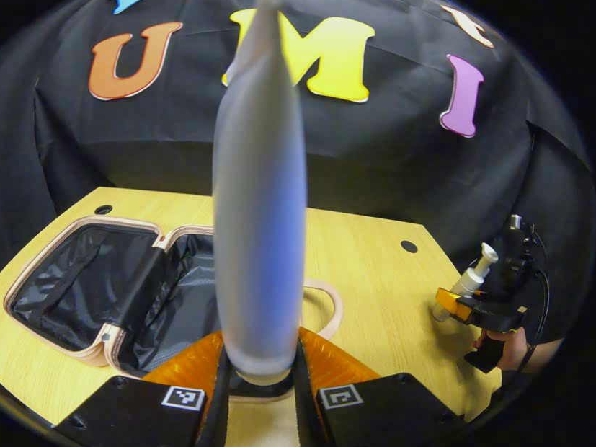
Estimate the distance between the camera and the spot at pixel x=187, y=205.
518 mm

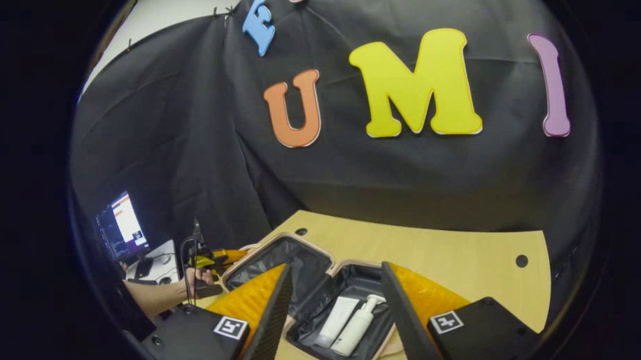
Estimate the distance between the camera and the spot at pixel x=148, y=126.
926 mm

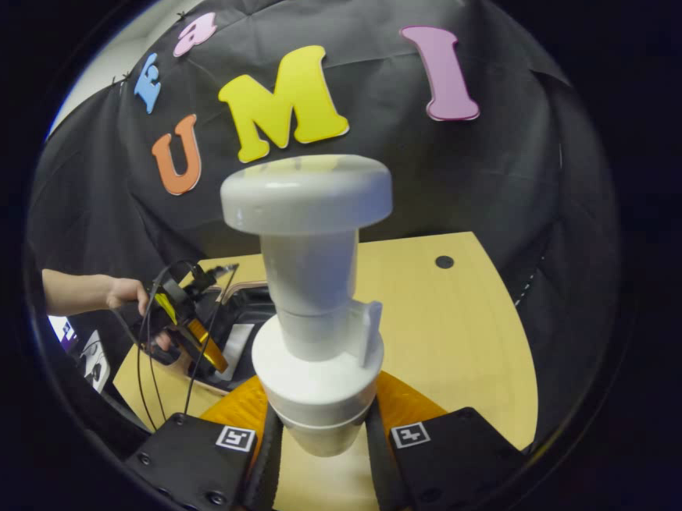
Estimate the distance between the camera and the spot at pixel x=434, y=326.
511 mm

